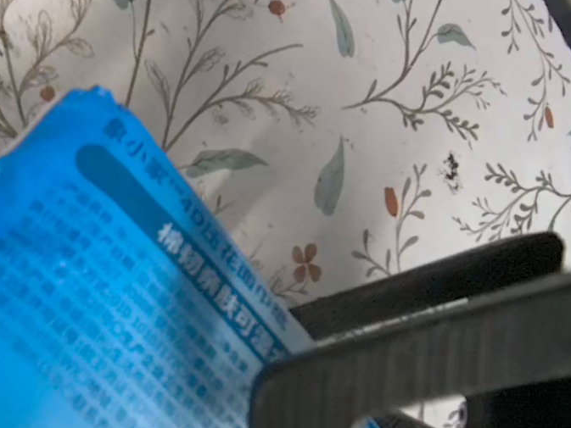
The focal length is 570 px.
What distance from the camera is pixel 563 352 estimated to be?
73 mm

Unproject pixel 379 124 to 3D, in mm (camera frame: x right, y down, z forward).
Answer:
(34, -32, 259)

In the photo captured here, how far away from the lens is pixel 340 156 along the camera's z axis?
240mm

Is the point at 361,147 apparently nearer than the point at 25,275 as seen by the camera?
No

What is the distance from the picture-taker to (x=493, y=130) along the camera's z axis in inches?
12.31

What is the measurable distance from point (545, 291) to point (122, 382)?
53 millimetres

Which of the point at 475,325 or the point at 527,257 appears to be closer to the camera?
the point at 475,325

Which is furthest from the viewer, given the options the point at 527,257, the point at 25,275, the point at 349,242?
the point at 349,242

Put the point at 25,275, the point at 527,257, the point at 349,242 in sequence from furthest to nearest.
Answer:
the point at 349,242 → the point at 527,257 → the point at 25,275

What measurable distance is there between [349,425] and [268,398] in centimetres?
1.1

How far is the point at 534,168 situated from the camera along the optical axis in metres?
0.331

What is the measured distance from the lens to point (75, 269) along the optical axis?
0.257 ft

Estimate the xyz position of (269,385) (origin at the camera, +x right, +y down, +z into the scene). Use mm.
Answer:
(-2, 22, 79)

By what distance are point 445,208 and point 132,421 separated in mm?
218

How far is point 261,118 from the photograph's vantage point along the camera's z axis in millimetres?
217

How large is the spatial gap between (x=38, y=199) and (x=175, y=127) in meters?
0.113

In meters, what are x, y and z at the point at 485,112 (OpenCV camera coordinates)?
(0.085, -0.041, 0.312)

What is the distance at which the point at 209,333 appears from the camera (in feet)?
0.306

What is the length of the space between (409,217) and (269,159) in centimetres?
7.3

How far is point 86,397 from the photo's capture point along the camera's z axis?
0.246 ft

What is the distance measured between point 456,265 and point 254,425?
3.36 inches

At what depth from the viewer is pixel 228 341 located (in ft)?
0.317
